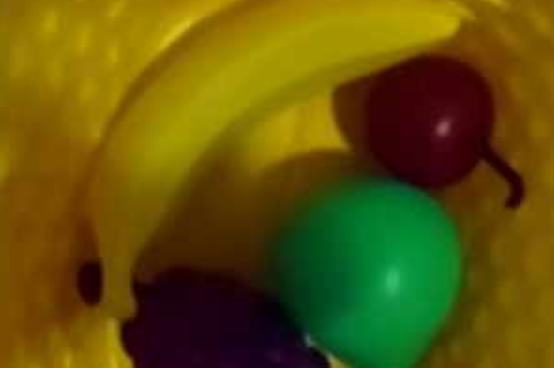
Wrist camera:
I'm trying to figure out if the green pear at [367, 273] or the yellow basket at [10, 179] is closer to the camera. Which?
the yellow basket
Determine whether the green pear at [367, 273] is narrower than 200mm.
yes
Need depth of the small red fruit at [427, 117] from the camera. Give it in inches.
~10in
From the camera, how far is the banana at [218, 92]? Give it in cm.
~24cm
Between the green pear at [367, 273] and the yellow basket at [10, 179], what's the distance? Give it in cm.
~12cm
